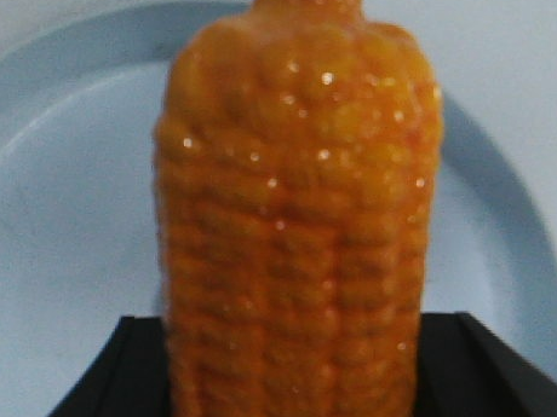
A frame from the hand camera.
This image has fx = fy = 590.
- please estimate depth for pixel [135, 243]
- 166 mm
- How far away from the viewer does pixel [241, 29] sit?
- 80 mm
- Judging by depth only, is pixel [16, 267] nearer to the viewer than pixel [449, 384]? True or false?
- false
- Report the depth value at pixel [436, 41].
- 170 mm
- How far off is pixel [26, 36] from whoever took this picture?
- 163 mm
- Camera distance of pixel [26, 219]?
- 164 mm
